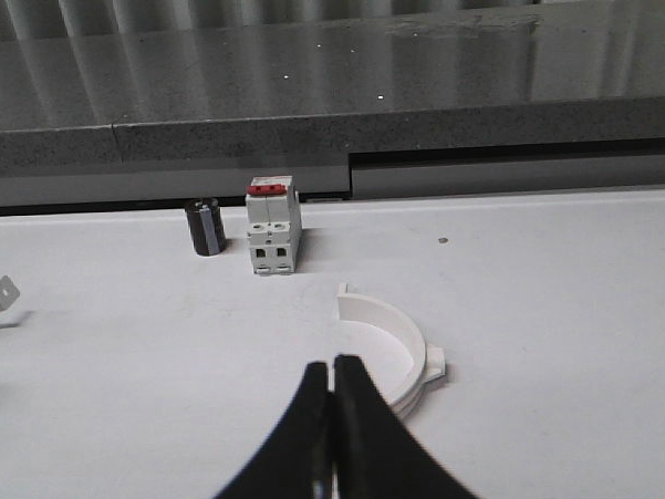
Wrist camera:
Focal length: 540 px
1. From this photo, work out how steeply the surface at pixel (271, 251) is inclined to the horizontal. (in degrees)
90
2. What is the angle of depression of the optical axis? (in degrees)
31
